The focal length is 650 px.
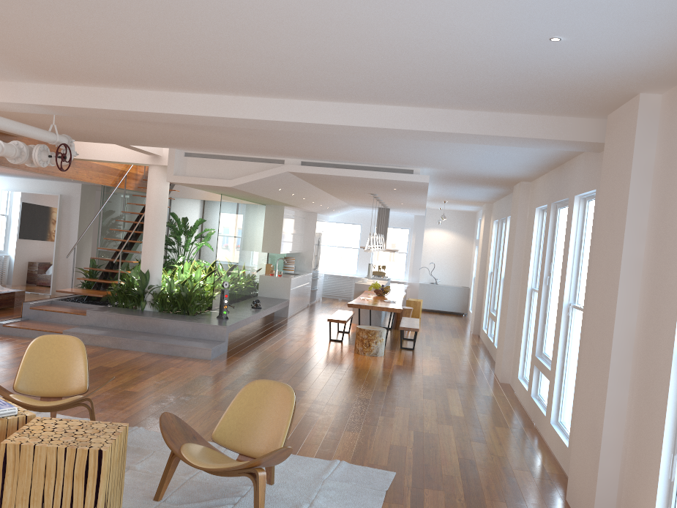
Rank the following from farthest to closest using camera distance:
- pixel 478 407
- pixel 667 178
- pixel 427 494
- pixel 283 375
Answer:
pixel 283 375
pixel 478 407
pixel 427 494
pixel 667 178

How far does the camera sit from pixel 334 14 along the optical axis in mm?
3058

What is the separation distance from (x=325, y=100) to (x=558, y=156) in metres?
2.49

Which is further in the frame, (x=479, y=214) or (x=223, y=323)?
(x=479, y=214)

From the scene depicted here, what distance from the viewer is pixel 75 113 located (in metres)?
5.71

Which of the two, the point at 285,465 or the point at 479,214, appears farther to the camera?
the point at 479,214

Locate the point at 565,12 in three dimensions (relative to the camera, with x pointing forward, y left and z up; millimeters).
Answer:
(2784, -962, 1026)

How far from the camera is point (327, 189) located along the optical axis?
1088 cm

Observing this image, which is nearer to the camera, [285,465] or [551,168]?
[285,465]

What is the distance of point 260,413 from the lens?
14.2 feet

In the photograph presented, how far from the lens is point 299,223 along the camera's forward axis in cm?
1506

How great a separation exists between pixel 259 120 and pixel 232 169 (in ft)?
11.3

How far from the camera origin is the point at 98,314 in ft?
30.2

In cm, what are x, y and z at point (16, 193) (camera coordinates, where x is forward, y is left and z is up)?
(1338, 670, 126)

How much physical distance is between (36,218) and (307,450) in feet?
33.9

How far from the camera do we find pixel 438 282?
57.0 feet

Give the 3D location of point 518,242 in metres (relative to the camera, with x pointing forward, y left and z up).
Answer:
(8.71, -2.40, 0.15)

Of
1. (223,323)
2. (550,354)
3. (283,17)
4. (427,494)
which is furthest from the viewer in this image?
(223,323)

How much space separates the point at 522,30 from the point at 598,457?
2.66m

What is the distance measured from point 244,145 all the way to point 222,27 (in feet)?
13.5

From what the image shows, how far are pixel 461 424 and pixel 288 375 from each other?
2373 mm

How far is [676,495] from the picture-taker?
3.38 meters

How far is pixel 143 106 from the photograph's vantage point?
5.28 meters
